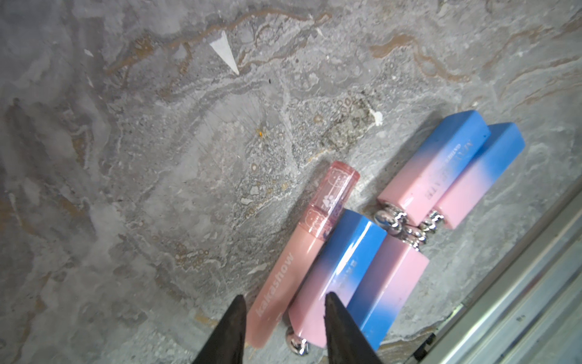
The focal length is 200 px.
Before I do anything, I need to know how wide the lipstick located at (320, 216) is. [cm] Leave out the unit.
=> 1.6
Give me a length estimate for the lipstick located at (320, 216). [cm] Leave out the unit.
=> 10.1
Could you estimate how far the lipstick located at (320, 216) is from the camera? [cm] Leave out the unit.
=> 10.6
